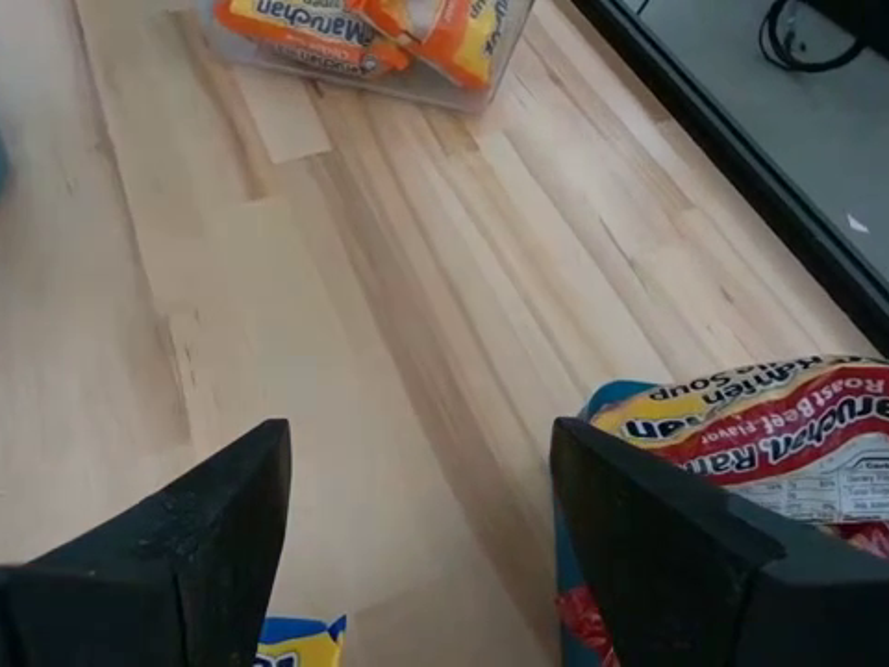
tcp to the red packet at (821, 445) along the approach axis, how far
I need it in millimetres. 63
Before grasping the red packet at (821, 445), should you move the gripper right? Yes
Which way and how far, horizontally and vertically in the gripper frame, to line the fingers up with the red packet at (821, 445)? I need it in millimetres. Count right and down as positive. (126, 39)
